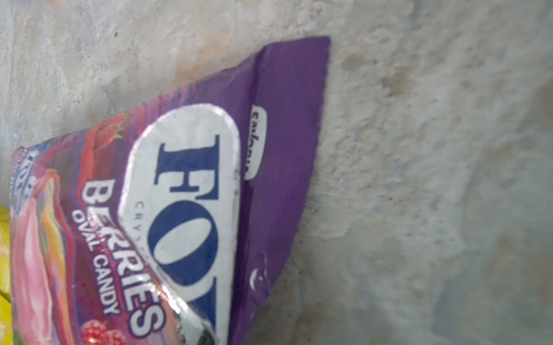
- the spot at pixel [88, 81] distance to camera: 5.7in
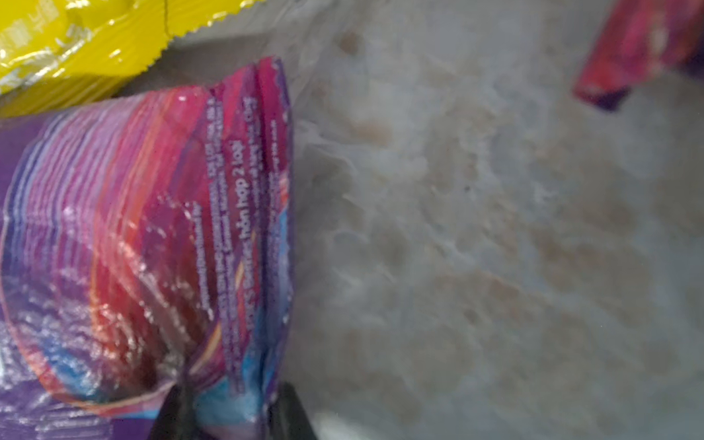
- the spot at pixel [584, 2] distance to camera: 3.3in
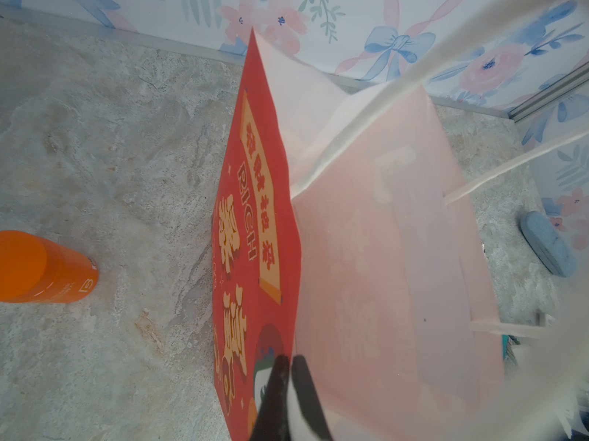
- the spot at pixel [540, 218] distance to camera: 23.1in
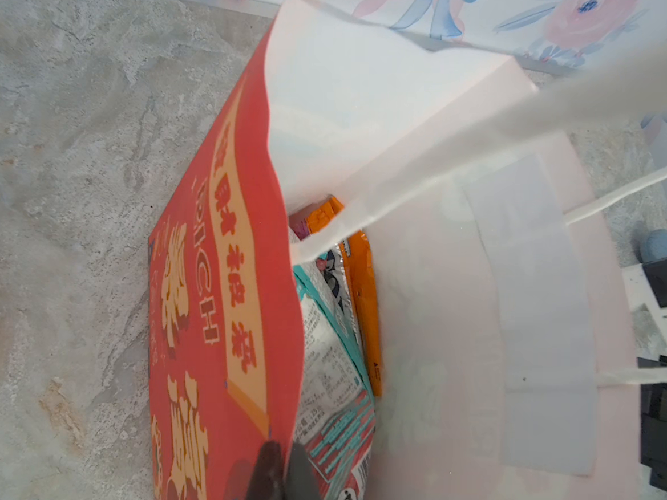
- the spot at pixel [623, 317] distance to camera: 7.1in
